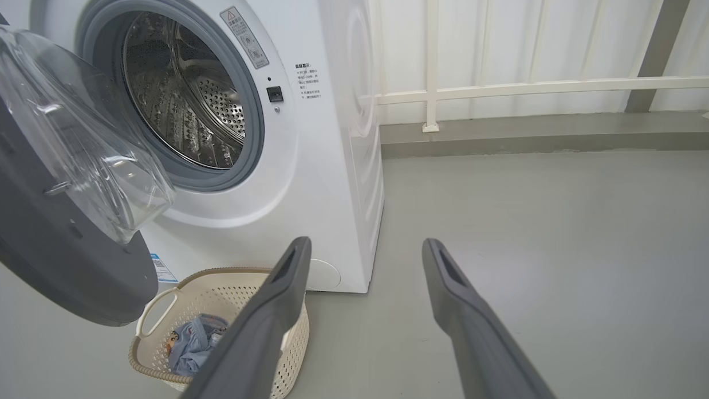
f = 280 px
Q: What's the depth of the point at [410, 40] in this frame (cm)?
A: Approx. 100.7 centimeters.
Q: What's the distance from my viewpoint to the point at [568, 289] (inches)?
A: Approx. 21.8 inches.
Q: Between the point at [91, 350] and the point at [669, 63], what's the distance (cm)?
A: Approx. 183.3 centimeters.
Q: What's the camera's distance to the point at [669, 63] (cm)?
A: Approx. 88.1 centimeters.
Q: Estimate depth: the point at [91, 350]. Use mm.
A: Approx. 603 millimeters.
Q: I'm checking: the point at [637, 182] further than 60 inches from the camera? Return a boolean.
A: False
